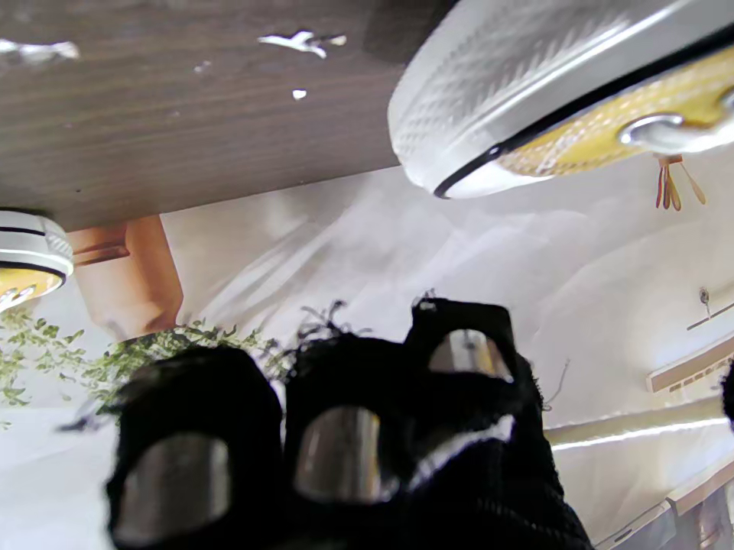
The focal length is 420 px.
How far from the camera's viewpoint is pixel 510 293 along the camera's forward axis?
48.9cm

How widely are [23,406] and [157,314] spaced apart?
131 millimetres

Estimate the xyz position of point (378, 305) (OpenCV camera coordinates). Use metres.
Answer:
(0.013, 0.034, 0.459)

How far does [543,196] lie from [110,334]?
0.485m

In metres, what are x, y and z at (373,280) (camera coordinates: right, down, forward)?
(0.008, 0.007, 0.457)

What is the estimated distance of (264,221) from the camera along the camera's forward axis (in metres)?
0.420

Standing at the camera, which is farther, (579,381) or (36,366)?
(579,381)

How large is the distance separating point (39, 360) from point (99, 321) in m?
0.057

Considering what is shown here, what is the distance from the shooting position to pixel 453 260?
48.2cm

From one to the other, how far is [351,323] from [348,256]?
73 millimetres

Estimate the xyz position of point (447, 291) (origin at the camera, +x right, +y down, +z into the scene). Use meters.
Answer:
(0.093, 0.019, 0.477)

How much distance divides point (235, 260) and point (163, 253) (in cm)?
6.3

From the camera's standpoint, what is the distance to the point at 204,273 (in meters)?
0.408

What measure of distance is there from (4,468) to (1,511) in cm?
3.7

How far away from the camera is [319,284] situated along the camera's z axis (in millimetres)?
440

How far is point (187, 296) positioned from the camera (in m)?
0.405

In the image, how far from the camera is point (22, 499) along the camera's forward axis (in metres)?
0.363

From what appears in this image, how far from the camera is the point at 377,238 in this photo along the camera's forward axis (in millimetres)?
456

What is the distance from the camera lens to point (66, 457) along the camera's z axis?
0.374 meters
